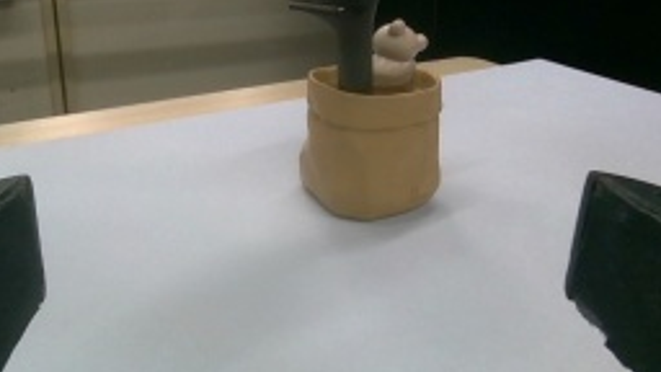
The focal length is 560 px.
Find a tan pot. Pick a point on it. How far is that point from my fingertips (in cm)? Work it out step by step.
Where the fingertips would meet: pixel (296, 197), depth: about 11.4 cm
Tan pot: pixel (370, 171), depth: about 30.9 cm
Ahead = object depth - fingertip depth = 30.9 - 11.4 = 19.5 cm
Right of the fingertips: about 5.8 cm
Down from the fingertips: about -0.1 cm
Total distance = sqrt(ahead^2 + right^2 + down^2) = sqrt(19.5^2 + 5.8^2 + (-0.1)^2) = 20.3 cm
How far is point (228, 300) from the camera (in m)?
0.260
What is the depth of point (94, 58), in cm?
153.1
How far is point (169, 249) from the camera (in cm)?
29.5
